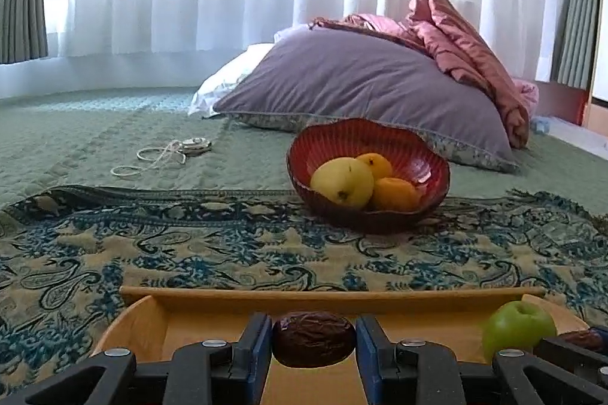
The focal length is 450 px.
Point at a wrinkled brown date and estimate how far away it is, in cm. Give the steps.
Location: (313, 338)
Endpoints: (314, 311), (314, 368)
Size in pixels = 368 - 311 = 57 px
True size ≈ 1.9 cm
Distance = focal length · true size / size in pixels = 450 · 1.9 / 57 = 15.0 cm
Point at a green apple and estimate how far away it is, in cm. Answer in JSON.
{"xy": [520, 329], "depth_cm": 27.6}
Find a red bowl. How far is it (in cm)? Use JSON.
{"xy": [418, 165], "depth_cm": 61.5}
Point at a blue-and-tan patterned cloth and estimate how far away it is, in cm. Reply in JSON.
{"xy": [200, 246], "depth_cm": 45.1}
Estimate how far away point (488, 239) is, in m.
0.513
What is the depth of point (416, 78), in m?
0.947
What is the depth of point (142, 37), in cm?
146.2
